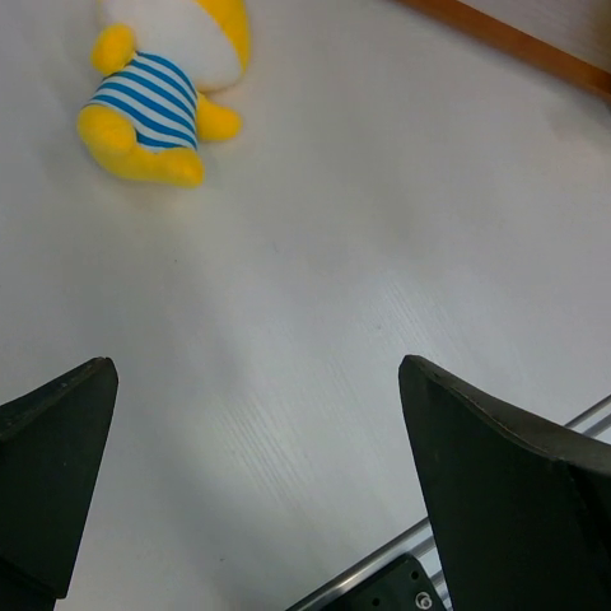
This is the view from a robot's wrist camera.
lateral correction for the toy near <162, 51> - left
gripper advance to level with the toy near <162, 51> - 29 centimeters
